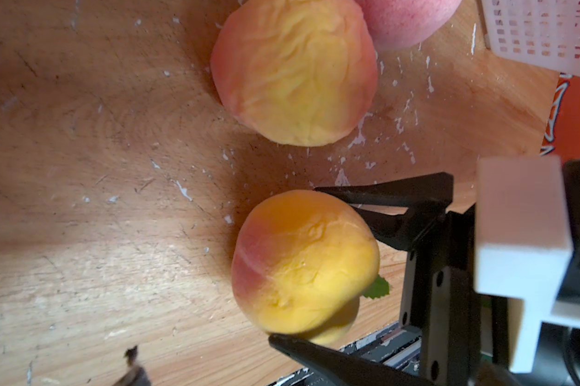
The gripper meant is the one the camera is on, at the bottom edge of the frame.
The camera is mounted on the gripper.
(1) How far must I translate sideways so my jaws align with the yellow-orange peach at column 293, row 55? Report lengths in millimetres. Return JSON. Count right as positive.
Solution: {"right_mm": -4}
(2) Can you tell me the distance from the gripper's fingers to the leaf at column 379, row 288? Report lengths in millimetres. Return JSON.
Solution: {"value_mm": 88}
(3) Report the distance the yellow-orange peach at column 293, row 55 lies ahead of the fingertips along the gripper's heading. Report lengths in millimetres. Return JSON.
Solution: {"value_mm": 67}
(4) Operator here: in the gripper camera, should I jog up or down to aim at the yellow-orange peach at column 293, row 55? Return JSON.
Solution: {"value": "up"}
